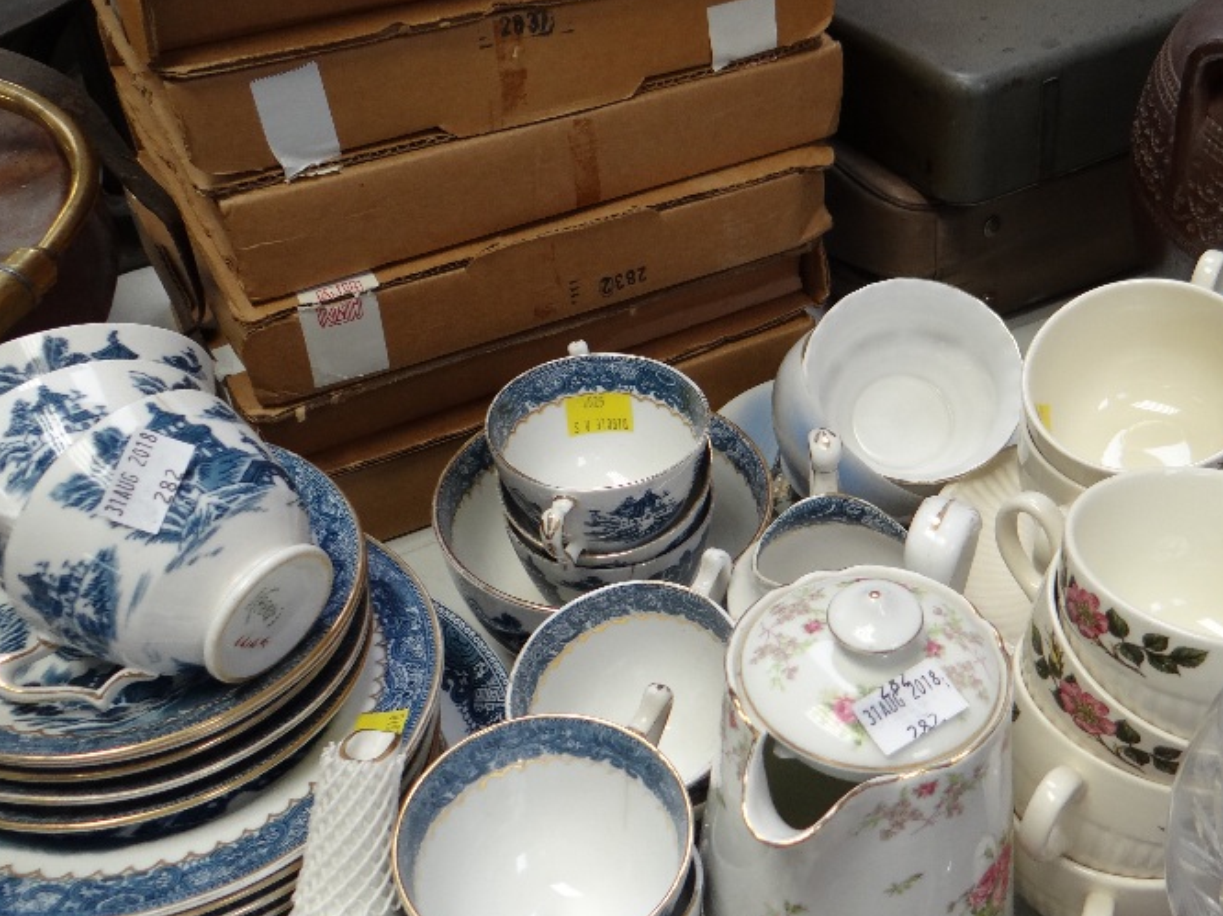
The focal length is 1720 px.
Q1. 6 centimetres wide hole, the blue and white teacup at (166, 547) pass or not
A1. no

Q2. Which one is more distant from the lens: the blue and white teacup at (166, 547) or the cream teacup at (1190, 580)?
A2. That would be the cream teacup.

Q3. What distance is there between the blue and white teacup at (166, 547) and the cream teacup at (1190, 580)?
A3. It comes to 0.343 metres.

